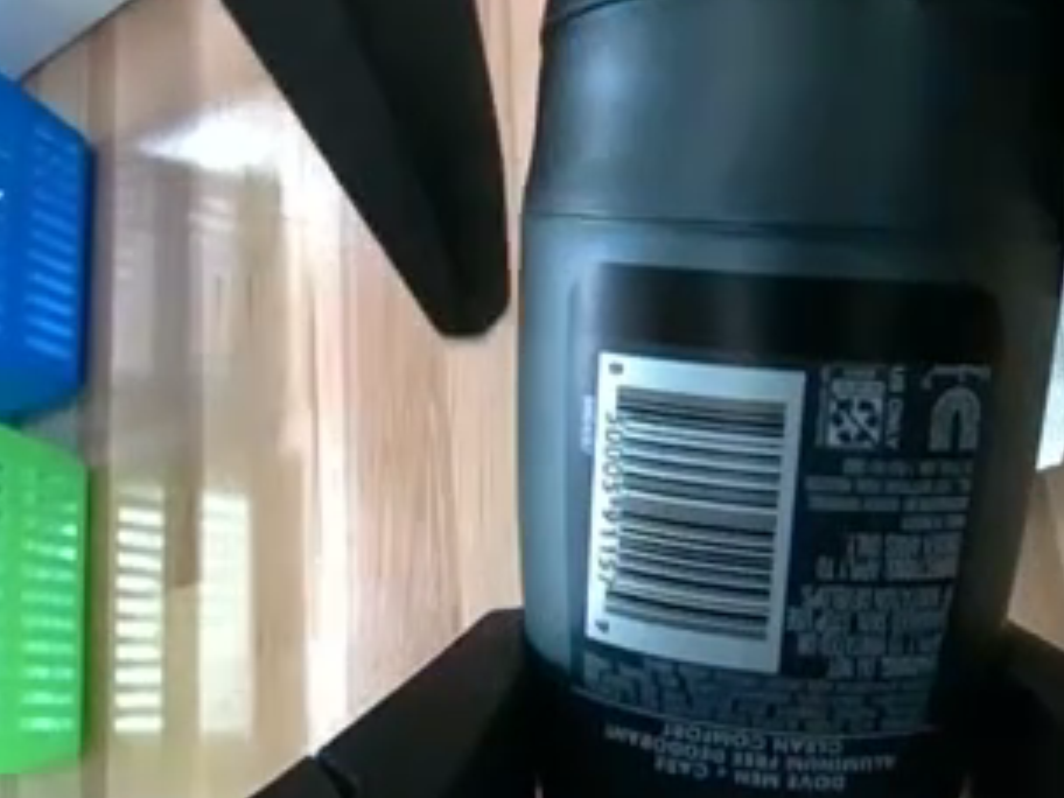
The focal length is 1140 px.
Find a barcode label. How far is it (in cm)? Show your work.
Pixel: (694, 446)
Opposite edges: (676, 658), (703, 365)
Size in pixels = √((703 − 676)² + (658 − 365)²) = 294 px
True size ≈ 2.2 cm
Depth = focal length × true size ÷ size in pixels = 1140 × 2.2 ÷ 294 = 8.5 cm
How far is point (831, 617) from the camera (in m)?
0.082
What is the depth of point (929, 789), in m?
0.089
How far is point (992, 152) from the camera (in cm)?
7.7
